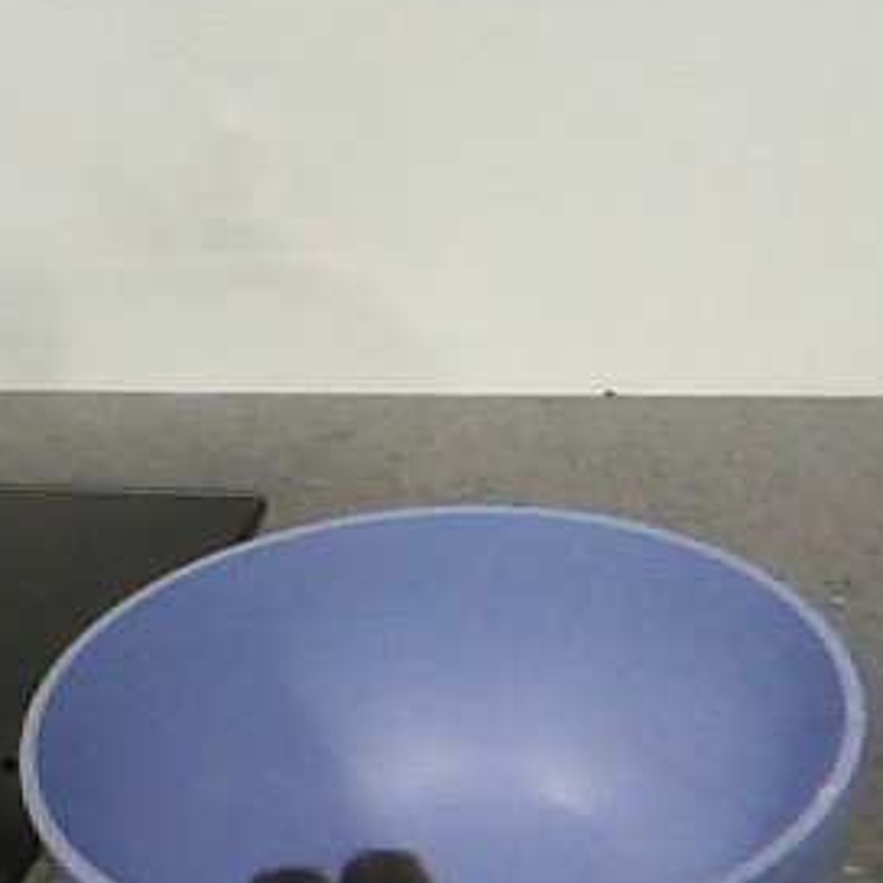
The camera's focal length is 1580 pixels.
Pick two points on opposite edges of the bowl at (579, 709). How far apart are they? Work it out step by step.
True size ~ 14.1 cm
Edges: (31, 709), (832, 854)
Size in the image = sqrt((832 - 31)**2 + (854 - 709)**2) = 814 px
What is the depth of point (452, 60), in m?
0.552
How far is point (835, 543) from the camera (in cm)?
47.1
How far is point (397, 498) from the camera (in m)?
0.527
